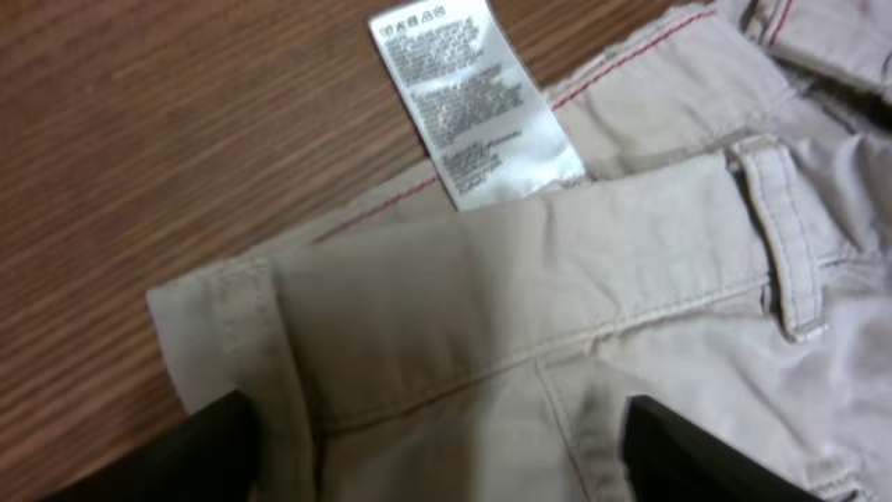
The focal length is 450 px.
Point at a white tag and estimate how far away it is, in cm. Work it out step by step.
Pixel: (503, 154)
Edges: (417, 126), (528, 73)
Size in pixels = √((528 - 417)² + (126 - 73)²) = 123 px
Real size ≈ 3.8 cm
Distance = focal length · real size / size in pixels = 450 · 3.8 / 123 = 13.9 cm
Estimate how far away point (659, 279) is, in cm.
12.0
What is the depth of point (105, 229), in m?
0.12
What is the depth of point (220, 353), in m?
0.11
